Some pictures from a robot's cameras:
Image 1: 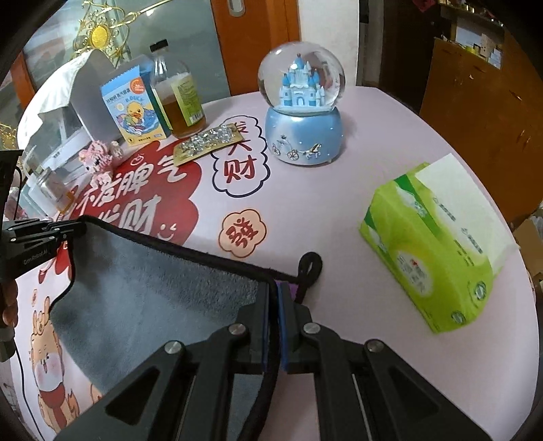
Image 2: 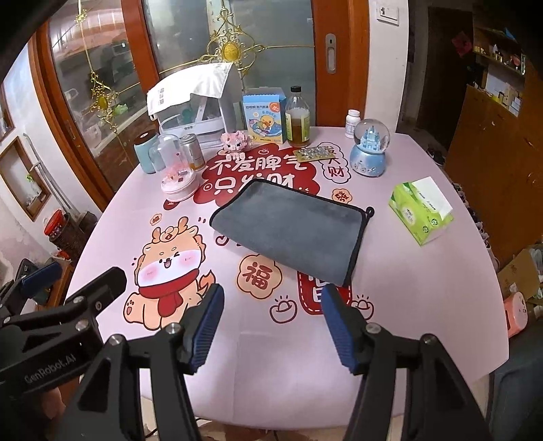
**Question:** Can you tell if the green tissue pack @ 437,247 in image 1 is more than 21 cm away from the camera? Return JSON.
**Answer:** {"estimate": false}

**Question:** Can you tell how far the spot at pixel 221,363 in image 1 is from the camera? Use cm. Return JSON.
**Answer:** {"estimate_cm": 5.7}

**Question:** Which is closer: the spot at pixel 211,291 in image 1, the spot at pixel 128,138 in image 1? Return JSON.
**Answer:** {"estimate": "spot at pixel 211,291 in image 1"}

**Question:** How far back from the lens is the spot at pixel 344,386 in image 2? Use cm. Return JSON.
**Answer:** {"estimate_cm": 23.5}

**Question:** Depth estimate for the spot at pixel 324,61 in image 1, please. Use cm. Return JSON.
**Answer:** {"estimate_cm": 16.0}

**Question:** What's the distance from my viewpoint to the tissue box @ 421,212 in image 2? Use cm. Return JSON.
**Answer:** {"estimate_cm": 34.3}

